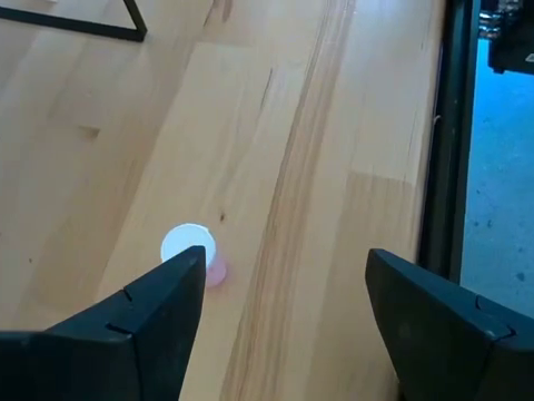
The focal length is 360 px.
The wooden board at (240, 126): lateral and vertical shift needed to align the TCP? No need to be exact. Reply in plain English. The offset is 2 centimetres to the left and 2 centimetres up.
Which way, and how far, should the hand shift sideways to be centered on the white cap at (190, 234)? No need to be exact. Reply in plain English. Close to 4 centimetres to the left.
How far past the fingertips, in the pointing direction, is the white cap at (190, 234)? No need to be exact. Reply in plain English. Approximately 6 centimetres.
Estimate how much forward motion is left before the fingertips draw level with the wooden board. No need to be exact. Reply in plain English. 17 centimetres in the pointing direction.
